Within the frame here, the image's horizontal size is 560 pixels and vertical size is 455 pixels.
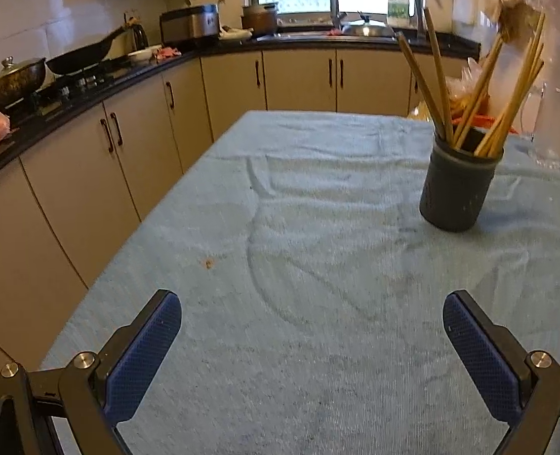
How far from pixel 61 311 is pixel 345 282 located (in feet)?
3.113

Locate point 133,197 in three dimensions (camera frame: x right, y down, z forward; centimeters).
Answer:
(-58.6, -10.9, 113.9)

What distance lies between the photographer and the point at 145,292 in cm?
27.8

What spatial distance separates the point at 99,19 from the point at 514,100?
1.873 m

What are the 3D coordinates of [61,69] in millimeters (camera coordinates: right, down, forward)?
(-920, -608, 916)

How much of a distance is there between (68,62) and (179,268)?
1185mm

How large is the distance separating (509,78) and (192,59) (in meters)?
1.444

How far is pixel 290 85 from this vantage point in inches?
56.24

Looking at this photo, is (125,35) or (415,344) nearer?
(415,344)

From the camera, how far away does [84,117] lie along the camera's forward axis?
2.688 feet

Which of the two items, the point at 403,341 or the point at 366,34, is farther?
the point at 366,34

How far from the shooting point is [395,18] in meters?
1.499

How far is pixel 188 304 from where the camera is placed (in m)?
0.266

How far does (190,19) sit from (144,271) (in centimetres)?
150.4

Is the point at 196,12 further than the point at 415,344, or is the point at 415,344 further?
the point at 196,12

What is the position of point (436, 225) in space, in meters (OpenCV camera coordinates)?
(0.173, 0.000, 0.316)

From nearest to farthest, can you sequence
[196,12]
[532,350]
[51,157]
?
1. [532,350]
2. [51,157]
3. [196,12]

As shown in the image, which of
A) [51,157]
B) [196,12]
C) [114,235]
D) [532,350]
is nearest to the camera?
[532,350]

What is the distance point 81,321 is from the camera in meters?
0.248

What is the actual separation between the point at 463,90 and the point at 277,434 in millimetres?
1330

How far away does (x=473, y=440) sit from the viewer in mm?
144

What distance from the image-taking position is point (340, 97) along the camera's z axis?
140.7cm

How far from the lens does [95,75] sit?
41.31 inches
